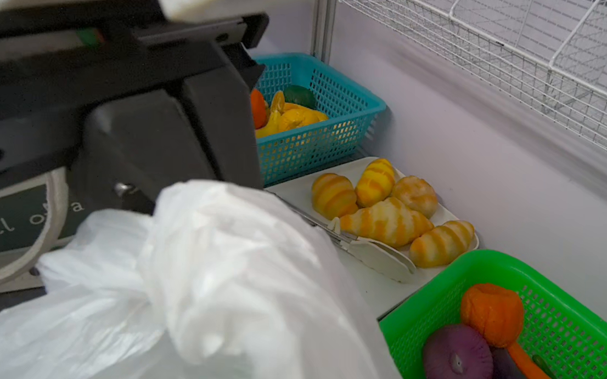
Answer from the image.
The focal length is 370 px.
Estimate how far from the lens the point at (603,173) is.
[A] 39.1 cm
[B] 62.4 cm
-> [A] 39.1 cm
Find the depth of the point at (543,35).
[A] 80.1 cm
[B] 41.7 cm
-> [B] 41.7 cm
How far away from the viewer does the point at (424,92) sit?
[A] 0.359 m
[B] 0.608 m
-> [B] 0.608 m
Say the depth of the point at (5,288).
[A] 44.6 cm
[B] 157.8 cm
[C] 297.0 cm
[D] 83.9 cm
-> [A] 44.6 cm
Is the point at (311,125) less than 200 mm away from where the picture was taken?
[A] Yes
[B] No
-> [B] No
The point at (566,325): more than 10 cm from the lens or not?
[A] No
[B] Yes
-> [B] Yes
